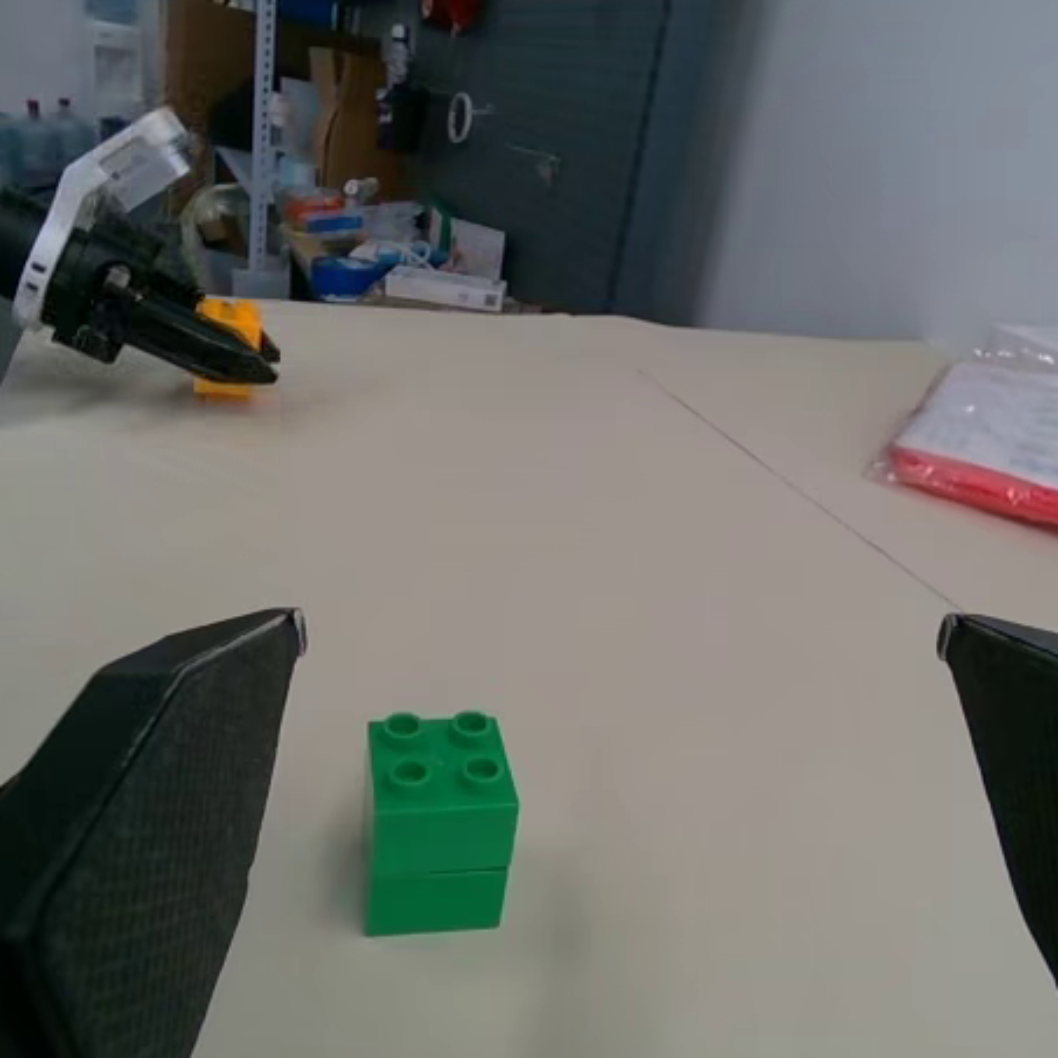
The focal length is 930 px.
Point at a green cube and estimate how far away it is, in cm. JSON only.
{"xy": [442, 792], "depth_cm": 20.0}
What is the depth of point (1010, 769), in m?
0.09
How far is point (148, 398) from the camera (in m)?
0.49
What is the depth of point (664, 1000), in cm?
20.5
